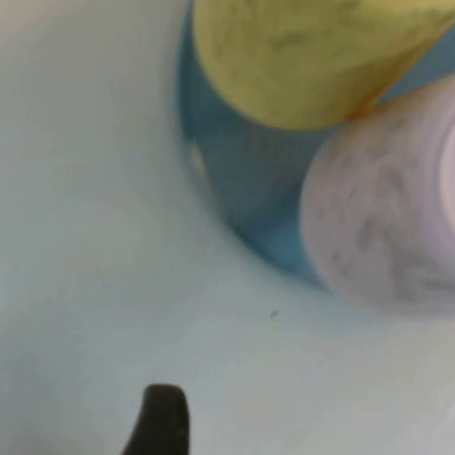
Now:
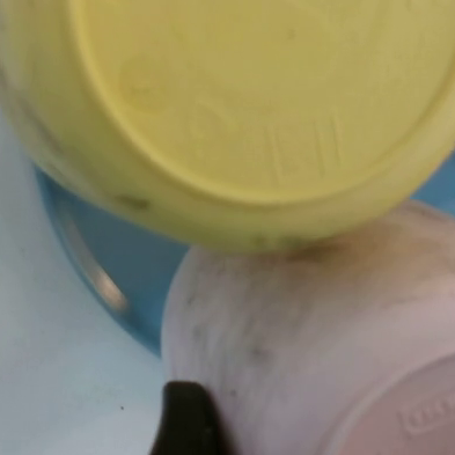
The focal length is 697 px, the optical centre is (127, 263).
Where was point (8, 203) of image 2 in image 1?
[147, 153]
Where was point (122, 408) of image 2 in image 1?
[231, 311]
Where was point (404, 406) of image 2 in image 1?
out of view
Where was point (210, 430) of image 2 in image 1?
on the gripper
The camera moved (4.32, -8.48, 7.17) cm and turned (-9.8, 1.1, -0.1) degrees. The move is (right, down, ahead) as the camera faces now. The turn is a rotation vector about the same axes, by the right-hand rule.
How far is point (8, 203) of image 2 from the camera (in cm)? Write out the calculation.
Match in image 1: (147, 153)
Lens distortion: small
Corrected for the turn = (147, 153) rotated by (9.8, -1.1, 0.1) degrees = (134, 26)
Parallax in y = 26 − 203 = -177 px
Pixels from centre = 26 − 263 = -237 px
Depth = (focal length × move down − pixels from centre × move ahead) ÷ parallax = (697 × (-8.48) − (-237) × 7.17) ÷ (-177) = (-5910.56 − (-1699.29)) ÷ (-177) = -4211.27 ÷ (-177) = 23.8 cm
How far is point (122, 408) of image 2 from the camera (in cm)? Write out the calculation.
Match in image 1: (231, 311)
Lens distortion: small
Corrected for the turn = (231, 311) rotated by (9.8, -1.1, 0.1) degrees = (218, 192)
Parallax in y = 192 − 408 = -216 px
Pixels from centre = 192 − 263 = -71 px
Depth = (focal length × move down − pixels from centre × move ahead) ÷ parallax = (697 × (-8.48) − (-71) × 7.17) ÷ (-216) = (-5910.56 − (-509.07)) ÷ (-216) = -5401.49 ÷ (-216) = 25.0 cm
